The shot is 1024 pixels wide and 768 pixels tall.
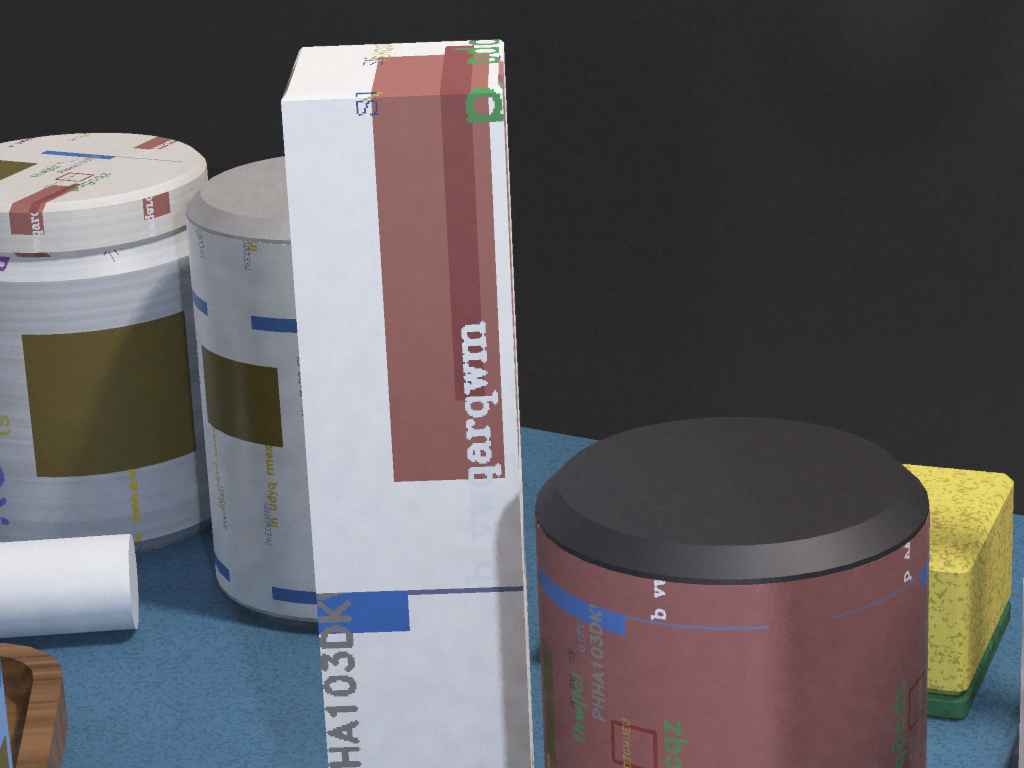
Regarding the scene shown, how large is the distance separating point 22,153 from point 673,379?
28.4cm

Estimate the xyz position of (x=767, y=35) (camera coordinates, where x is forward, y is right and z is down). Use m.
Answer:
(0.879, 0.085, -0.116)

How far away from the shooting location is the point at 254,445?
666mm

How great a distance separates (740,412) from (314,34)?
21.3 centimetres

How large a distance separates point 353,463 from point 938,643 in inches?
7.25

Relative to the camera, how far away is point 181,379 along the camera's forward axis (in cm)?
72.1

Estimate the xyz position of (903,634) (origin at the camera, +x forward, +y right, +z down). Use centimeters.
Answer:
(43.0, 6.4, 4.1)

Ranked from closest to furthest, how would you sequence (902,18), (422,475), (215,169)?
(422,475) → (902,18) → (215,169)

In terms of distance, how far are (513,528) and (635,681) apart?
0.247 ft

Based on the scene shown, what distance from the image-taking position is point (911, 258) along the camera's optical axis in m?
0.88

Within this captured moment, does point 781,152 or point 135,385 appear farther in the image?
point 781,152

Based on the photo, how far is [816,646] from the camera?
1.373 feet

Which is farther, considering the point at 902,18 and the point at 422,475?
the point at 902,18

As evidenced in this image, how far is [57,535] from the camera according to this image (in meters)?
0.72

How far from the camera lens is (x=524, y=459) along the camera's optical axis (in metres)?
0.79

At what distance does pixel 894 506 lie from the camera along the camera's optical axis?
1.406 ft

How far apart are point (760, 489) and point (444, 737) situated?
0.10 m

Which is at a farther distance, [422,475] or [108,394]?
[108,394]

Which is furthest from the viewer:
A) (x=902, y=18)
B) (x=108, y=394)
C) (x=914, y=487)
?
(x=902, y=18)

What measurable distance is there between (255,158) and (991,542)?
45.2 cm

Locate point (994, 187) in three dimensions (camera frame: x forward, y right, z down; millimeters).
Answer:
(853, 156, -64)

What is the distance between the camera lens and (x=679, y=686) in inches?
16.57

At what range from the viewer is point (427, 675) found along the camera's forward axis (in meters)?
0.50
